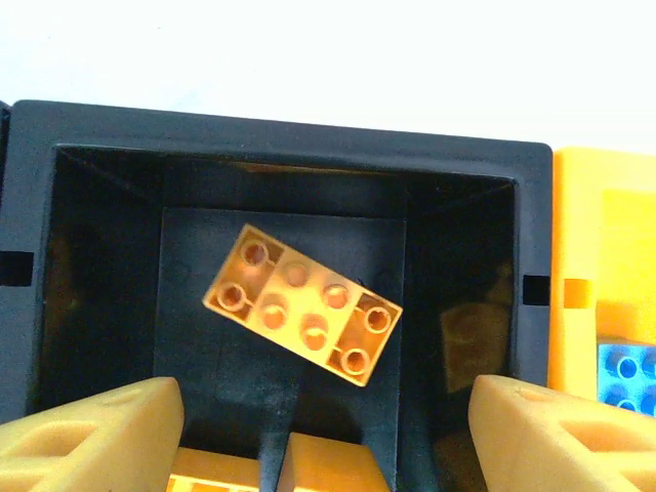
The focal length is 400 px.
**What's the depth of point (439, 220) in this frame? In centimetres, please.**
13.5 cm

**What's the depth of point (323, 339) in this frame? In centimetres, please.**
12.9 cm

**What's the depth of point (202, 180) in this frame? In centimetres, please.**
10.9 cm

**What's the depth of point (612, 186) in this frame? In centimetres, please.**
9.4 cm

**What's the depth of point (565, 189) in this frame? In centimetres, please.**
9.3 cm

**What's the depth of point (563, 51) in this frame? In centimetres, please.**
18.1 cm

